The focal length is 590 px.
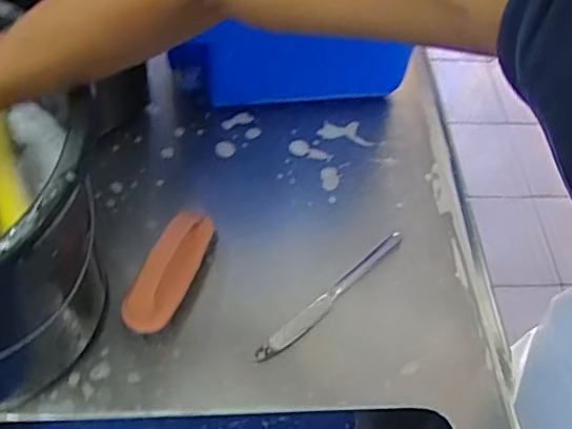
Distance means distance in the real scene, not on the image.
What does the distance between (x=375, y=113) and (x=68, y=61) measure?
1.670ft

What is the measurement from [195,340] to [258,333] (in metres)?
0.066

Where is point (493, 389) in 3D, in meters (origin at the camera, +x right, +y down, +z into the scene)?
(0.216, 0.182, 0.616)

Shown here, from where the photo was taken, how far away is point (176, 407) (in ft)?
1.907

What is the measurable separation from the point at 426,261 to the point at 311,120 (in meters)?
0.246

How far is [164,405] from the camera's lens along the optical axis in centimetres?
58.1

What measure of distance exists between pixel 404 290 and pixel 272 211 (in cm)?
18.1

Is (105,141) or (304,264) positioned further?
(105,141)

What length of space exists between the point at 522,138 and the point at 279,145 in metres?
1.299

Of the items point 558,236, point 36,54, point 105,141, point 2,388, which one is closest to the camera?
point 36,54

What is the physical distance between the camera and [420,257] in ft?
2.284

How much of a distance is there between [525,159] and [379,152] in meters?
1.191

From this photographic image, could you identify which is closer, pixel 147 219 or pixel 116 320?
pixel 116 320

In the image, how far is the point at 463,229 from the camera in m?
0.727

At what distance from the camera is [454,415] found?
59.8 centimetres

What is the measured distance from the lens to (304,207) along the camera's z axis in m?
0.728

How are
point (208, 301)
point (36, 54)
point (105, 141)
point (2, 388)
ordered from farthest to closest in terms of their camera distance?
point (105, 141) > point (208, 301) > point (2, 388) > point (36, 54)

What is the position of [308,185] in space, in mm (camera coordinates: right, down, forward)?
(28, -36, 744)

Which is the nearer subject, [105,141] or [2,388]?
[2,388]

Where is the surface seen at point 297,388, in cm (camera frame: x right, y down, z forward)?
(1.1, 17.4, 59.5)

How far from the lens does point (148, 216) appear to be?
27.26 inches

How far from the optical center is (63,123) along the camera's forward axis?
20.34 inches

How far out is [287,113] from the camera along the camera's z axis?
0.788m
